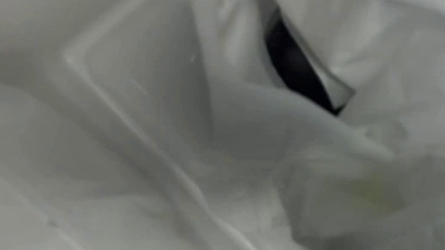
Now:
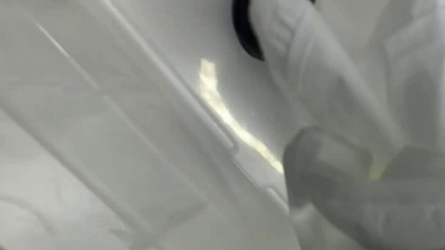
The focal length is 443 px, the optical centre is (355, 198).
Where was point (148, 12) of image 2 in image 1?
[146, 90]
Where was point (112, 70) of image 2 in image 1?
[98, 171]
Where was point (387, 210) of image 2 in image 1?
moved
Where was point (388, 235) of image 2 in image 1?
moved
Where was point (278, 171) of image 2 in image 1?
out of view
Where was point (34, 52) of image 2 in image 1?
out of view
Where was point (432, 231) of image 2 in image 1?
moved
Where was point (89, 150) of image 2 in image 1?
out of view
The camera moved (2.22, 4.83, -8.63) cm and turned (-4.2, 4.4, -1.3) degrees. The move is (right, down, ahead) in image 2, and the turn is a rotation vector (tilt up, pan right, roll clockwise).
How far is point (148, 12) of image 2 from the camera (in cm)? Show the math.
In image 1: (146, 90)
Lens distortion: small
Without the rotation = (146, 90) rotated by (4.2, -4.4, 1.3) degrees = (101, 44)
Shift in x = 101 − 148 = -47 px
Pixels from centre = 101 − 355 = -254 px
Depth = (focal length × move right − pixels from centre × move ahead) / shift = (443 × 2.22 − (-254) × (-8.63)) / (-47) = (983.46 − 2192.02) / (-47) = -1208.56 / (-47) = 25.7 cm
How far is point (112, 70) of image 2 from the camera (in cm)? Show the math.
In image 1: (98, 171)
Lens distortion: small
Without the rotation = (98, 171) rotated by (4.2, -4.4, 1.3) degrees = (49, 129)
Shift in x = 49 − 112 = -63 px
Pixels from centre = 49 − 355 = -306 px
Depth = (focal length × move right − pixels from centre × move ahead) / shift = (443 × 2.22 − (-306) × (-8.63)) / (-63) = (983.46 − 2640.78) / (-63) = -1657.32 / (-63) = 26.3 cm
